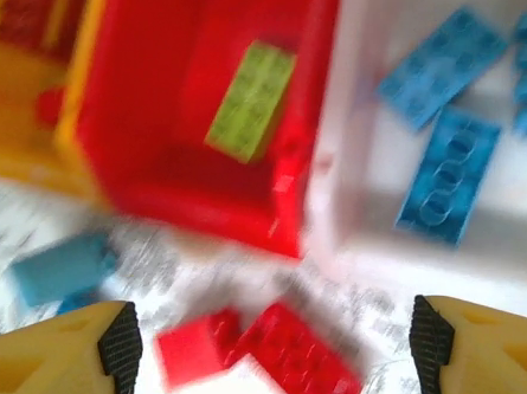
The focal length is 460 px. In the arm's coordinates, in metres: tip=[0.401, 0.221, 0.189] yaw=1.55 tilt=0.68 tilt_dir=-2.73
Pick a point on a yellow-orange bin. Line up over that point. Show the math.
Yellow-orange bin: at (0, 137)
Where the gripper would land: (361, 263)
Offset right in the image ~ -0.250 m
Offset up in the image ~ 0.080 m
Image right, in the arm's axes = (cos(yaw), sin(yaw)) = (cos(1.55), sin(1.55)) = (0.021, 1.000)
Image up, in the arm's axes = (-sin(yaw), cos(yaw)) = (-1.000, 0.021)
Move = offset right * image right + offset up * image up = -0.250 * (0.021, 1.000) + 0.080 * (-1.000, 0.021) = (-0.085, -0.248) m
Target = tip + move = (0.401, 0.221) + (-0.085, -0.248) = (0.316, -0.027) m
Distance to move = sqrt((-0.085)**2 + (-0.248)**2) = 0.262 m
Already lined up (within 0.02 m)? 0.262 >= 0.02, so no
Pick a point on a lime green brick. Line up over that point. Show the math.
Lime green brick: at (252, 99)
Where the gripper would land: (361, 263)
Offset right in the image ~ -0.061 m
Offset up in the image ~ 0.090 m
Image right, in the arm's axes = (cos(yaw), sin(yaw)) = (cos(1.55), sin(1.55)) = (0.021, 1.000)
Image up, in the arm's axes = (-sin(yaw), cos(yaw)) = (-1.000, 0.021)
Move = offset right * image right + offset up * image up = -0.061 * (0.021, 1.000) + 0.090 * (-1.000, 0.021) = (-0.091, -0.059) m
Target = tip + move = (0.401, 0.221) + (-0.091, -0.059) = (0.310, 0.162) m
Distance to move = sqrt((-0.091)**2 + (-0.059)**2) = 0.108 m
Already lined up (within 0.02 m)? 0.108 >= 0.02, so no
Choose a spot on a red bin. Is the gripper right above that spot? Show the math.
Red bin: at (195, 180)
Where the gripper would land: (361, 263)
Offset right in the image ~ -0.106 m
Offset up in the image ~ 0.046 m
Image right, in the arm's axes = (cos(yaw), sin(yaw)) = (cos(1.55), sin(1.55)) = (0.021, 1.000)
Image up, in the arm's axes = (-sin(yaw), cos(yaw)) = (-1.000, 0.021)
Move = offset right * image right + offset up * image up = -0.106 * (0.021, 1.000) + 0.046 * (-1.000, 0.021) = (-0.048, -0.105) m
Target = tip + move = (0.401, 0.221) + (-0.048, -0.105) = (0.353, 0.116) m
Distance to move = sqrt((-0.048)**2 + (-0.105)**2) = 0.115 m
Lined up (within 0.02 m)? 0.115 >= 0.02, so no
